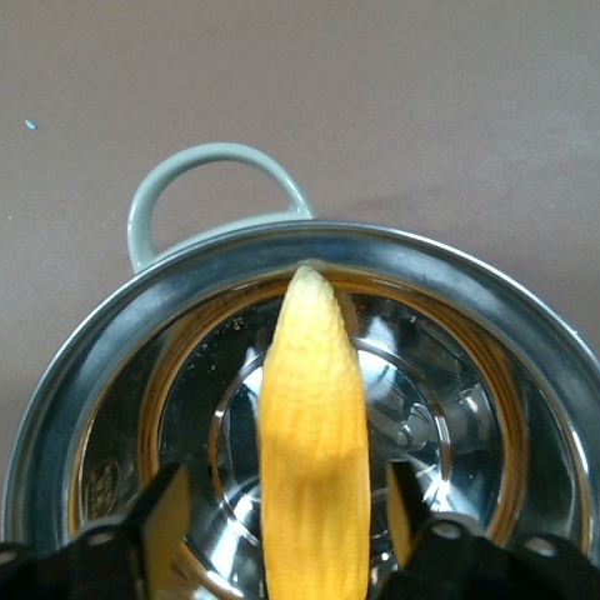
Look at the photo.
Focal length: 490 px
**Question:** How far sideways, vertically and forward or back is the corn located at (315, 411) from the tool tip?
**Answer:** right by 0.9 centimeters, up by 2.1 centimeters and forward by 0.7 centimeters

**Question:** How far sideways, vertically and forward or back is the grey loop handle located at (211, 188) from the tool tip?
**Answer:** left by 5.4 centimeters, up by 11.3 centimeters and forward by 14.5 centimeters

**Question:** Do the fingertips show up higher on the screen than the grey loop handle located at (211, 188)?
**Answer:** no

